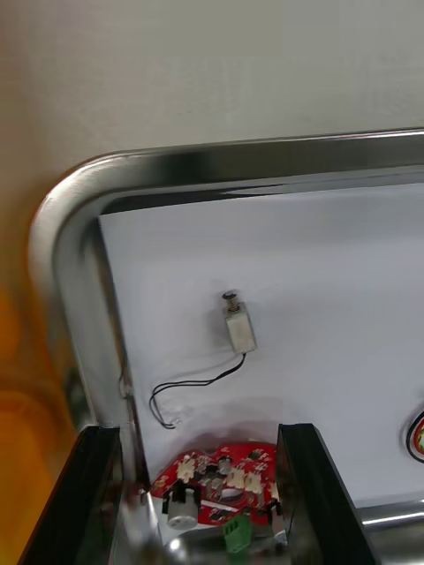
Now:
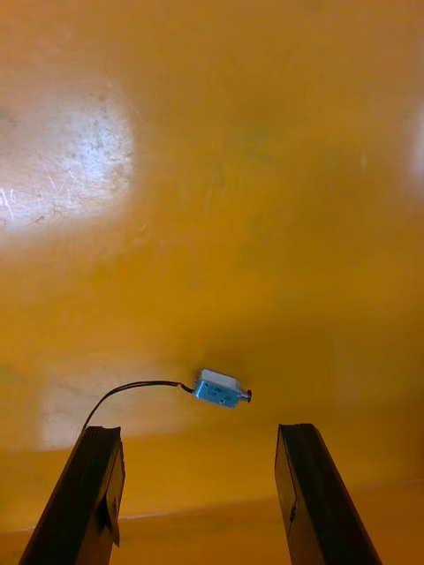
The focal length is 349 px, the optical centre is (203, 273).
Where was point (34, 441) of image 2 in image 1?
out of view
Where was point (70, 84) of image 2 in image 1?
out of view
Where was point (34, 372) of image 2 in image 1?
out of view
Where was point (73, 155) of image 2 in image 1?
out of view
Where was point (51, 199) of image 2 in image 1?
out of view
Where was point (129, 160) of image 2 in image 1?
out of view
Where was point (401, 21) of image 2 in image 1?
out of view
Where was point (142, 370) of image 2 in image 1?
out of view
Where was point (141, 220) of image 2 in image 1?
out of view
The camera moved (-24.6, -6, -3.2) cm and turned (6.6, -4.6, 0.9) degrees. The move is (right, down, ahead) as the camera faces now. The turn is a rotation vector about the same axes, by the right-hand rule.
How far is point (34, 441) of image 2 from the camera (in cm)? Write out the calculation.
Same point in image 1: out of view, so can't triangulate
Depth by eye ≈ 17.6 cm
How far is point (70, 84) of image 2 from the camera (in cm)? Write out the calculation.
Same point in image 1: out of view, so can't triangulate
Depth by eye ≈ 13.5 cm
